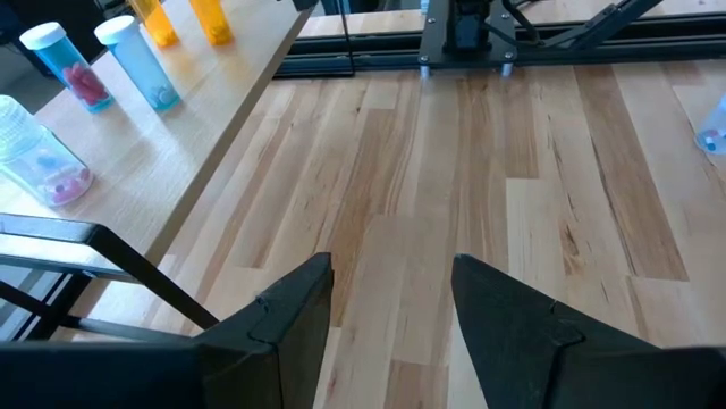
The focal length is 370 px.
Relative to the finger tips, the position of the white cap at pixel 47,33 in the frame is higher.
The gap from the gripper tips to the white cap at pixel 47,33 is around 309 mm.
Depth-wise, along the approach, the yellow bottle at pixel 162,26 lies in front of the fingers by 282 mm.
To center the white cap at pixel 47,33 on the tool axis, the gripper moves 234 mm to the left and 83 mm up.
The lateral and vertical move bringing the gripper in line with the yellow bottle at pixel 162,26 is 202 mm to the left and 98 mm up.
